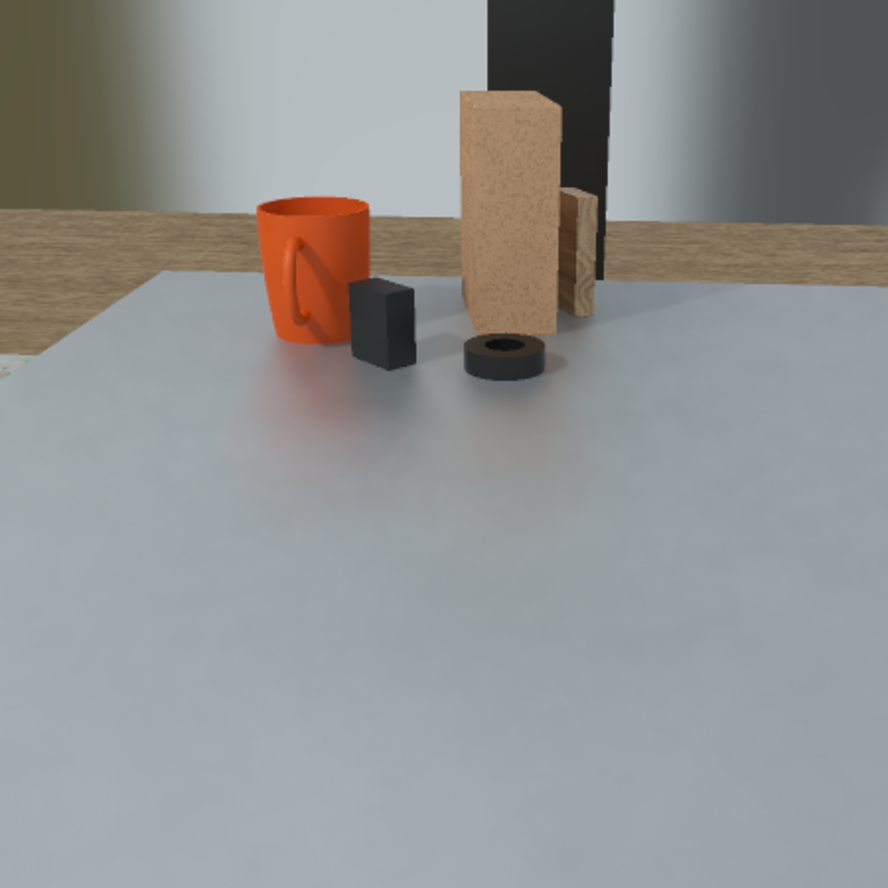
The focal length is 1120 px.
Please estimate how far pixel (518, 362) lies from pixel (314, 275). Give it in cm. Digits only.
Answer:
19
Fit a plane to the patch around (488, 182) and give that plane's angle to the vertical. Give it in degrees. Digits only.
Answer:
0
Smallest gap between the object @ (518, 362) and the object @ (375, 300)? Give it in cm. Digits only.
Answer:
4
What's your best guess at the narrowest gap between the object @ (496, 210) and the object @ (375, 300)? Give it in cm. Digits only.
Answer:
8
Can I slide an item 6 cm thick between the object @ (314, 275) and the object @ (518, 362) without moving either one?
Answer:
Yes
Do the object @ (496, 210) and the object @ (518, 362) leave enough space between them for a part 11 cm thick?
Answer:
No
